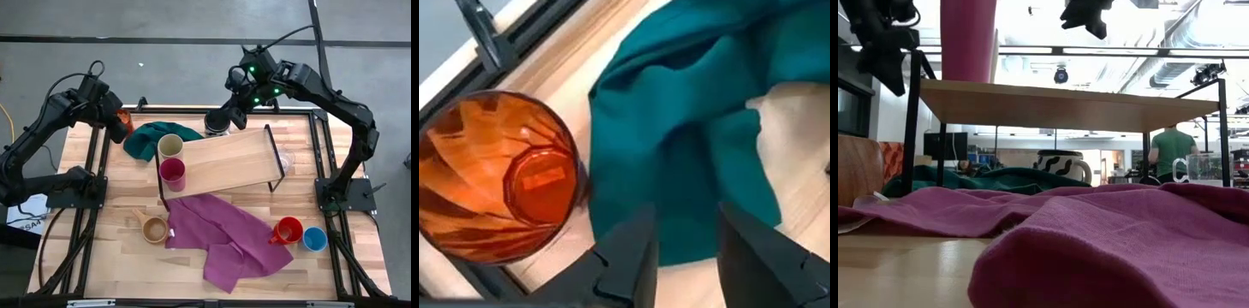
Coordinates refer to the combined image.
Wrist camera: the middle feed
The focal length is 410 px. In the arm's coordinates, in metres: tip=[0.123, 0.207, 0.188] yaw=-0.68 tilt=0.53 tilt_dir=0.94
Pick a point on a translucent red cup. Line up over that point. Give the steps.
Translucent red cup: at (496, 176)
Spot straight below the gripper: (678, 222)
Error right in the picture ≈ -0.129 m
Error up in the picture ≈ 0.032 m
Picture right, in the arm's axes = (cos(yaw), sin(yaw)) = (cos(-0.68), sin(-0.68)) = (0.778, -0.629)
Picture up, in the arm's axes = (-sin(yaw), cos(yaw)) = (0.629, 0.778)
Move = error right · picture right + error up · picture up = -0.129 · (0.778, -0.629) + 0.032 · (0.629, 0.778) = (-0.080, 0.106) m
New position = tip + move = (0.123, 0.207) + (-0.080, 0.106) = (0.043, 0.313) m
Length of the move = √((-0.080)² + 0.106²) = 0.133 m
Already lined up (within 0.02 m)? 0.133 ≥ 0.02, so no
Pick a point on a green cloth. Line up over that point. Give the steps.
Green cloth: at (779, 59)
Spot straight below the gripper: (678, 222)
Error right in the picture ≈ 0.072 m
Error up in the picture ≈ 0.113 m
Picture right, in the arm's axes = (cos(yaw), sin(yaw)) = (cos(-0.68), sin(-0.68)) = (0.778, -0.629)
Picture up, in the arm's axes = (-sin(yaw), cos(yaw)) = (0.629, 0.778)
Move = error right · picture right + error up · picture up = 0.072 · (0.778, -0.629) + 0.113 · (0.629, 0.778) = (0.127, 0.043) m
New position = tip + move = (0.123, 0.207) + (0.127, 0.043) = (0.250, 0.250) m
Length of the move = √(0.127² + 0.043²) = 0.134 m
Already lined up (within 0.02 m)? 0.134 ≥ 0.02, so no
